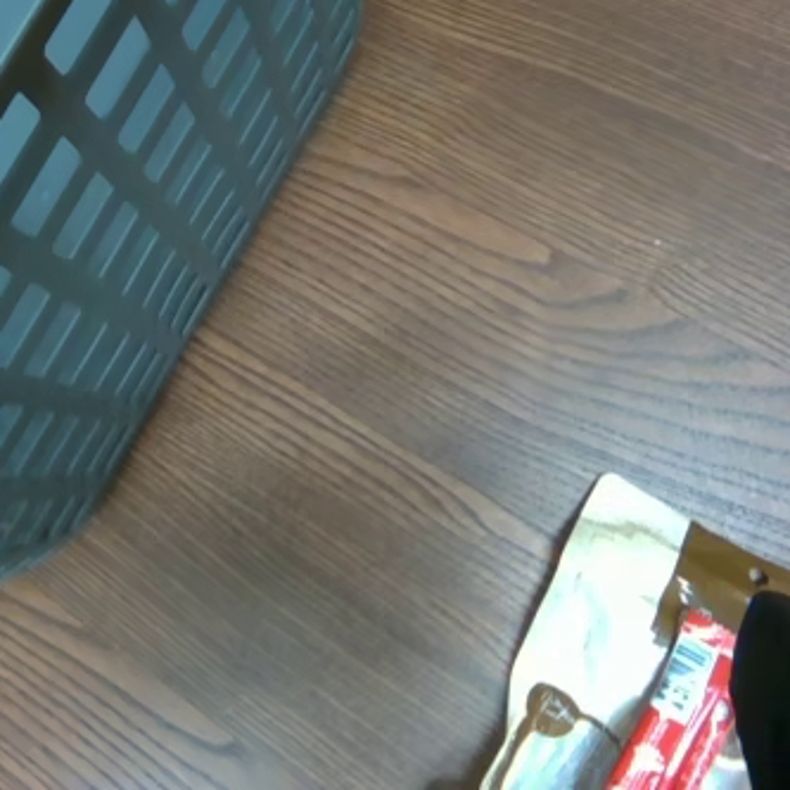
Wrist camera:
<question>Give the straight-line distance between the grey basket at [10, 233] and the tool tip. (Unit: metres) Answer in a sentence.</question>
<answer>I'd put it at 0.138 m.</answer>
